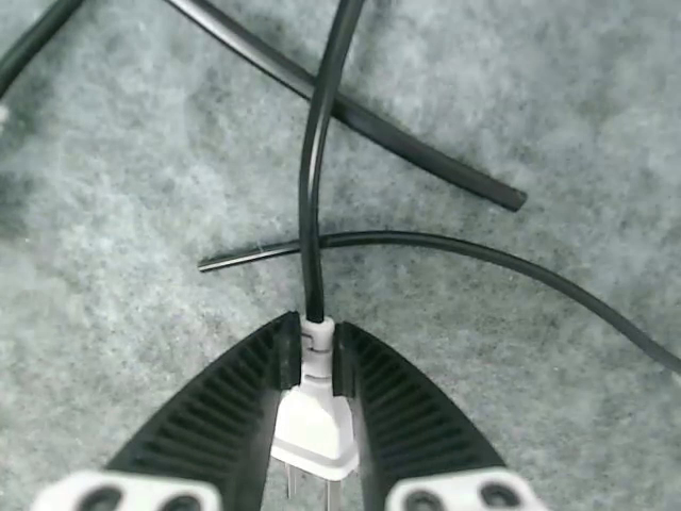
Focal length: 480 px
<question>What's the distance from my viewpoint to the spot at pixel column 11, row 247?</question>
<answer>roughly 11.8 centimetres</answer>
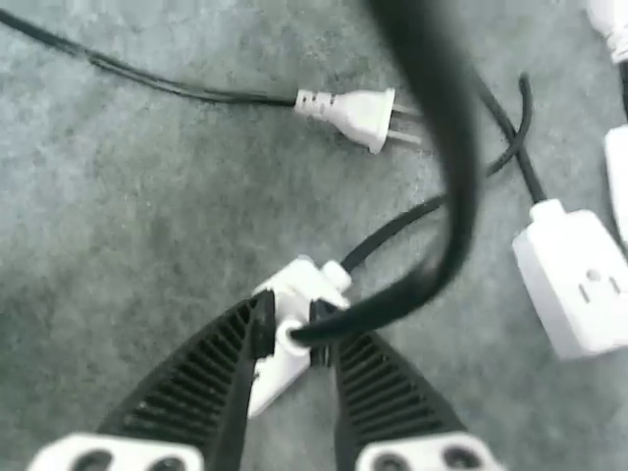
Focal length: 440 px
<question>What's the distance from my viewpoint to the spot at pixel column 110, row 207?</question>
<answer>roughly 16.5 centimetres</answer>
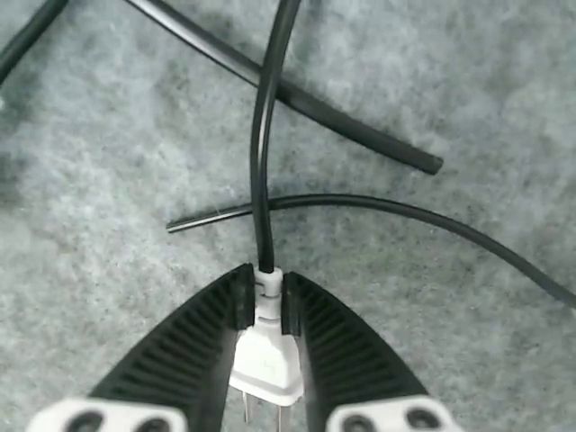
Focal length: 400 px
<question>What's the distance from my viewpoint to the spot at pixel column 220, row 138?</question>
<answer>roughly 11.3 centimetres</answer>
